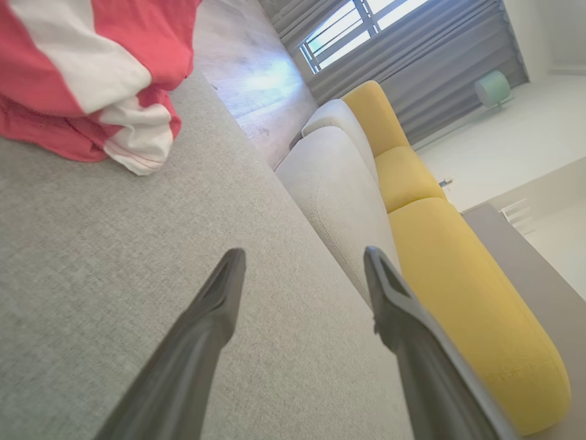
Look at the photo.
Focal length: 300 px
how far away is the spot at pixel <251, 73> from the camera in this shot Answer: approx. 73.6 inches
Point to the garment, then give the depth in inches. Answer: <65, 68>, 5.4 inches
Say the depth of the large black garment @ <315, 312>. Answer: no large black garment visible
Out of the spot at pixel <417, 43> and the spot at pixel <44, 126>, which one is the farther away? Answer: the spot at pixel <417, 43>
